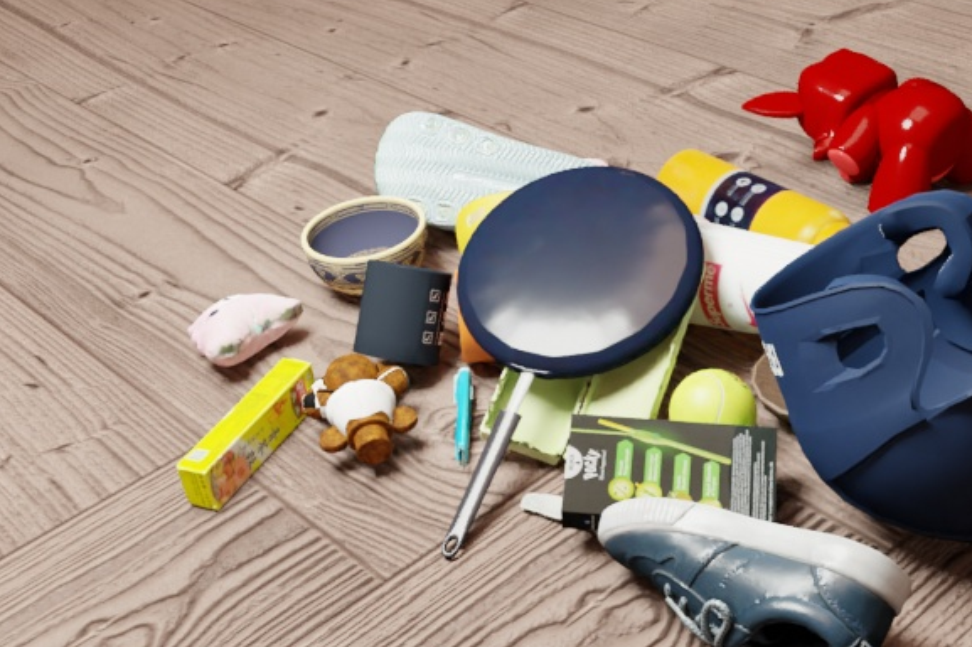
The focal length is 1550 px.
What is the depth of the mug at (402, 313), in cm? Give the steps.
Edges: (410, 265), (393, 364)
Physical size across the line of sight ≈ 8.4 cm
Size in pixels = sqrt((410 - 393)^2 + (364 - 265)^2) = 100 px
Depth = focal length * physical size / size in pixels = 1550 * 8.4 / 100 = 130.2 cm
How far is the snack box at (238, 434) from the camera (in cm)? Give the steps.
Edges: (311, 366), (187, 499)
Physical size across the line of sight ≈ 14.3 cm
Size in pixels = sqrt((311 - 187)^2 + (499 - 366)^2) = 182 px
Depth = focal length * physical size / size in pixels = 1550 * 14.3 / 182 = 121.8 cm
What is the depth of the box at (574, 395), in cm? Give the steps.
Edges: (480, 431), (677, 358)
Physical size across the line of sight ≈ 16.2 cm
Size in pixels = sqrt((677 - 480)^2 + (431 - 358)^2) = 210 px
Depth = focal length * physical size / size in pixels = 1550 * 16.2 / 210 = 119.6 cm
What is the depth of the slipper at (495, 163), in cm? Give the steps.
Edges: (411, 111), (600, 165)
Physical size across the line of sight ≈ 18.5 cm
Size in pixels = sqrt((600 - 411)^2 + (165 - 111)^2) = 197 px
Depth = focal length * physical size / size in pixels = 1550 * 18.5 / 197 = 145.6 cm
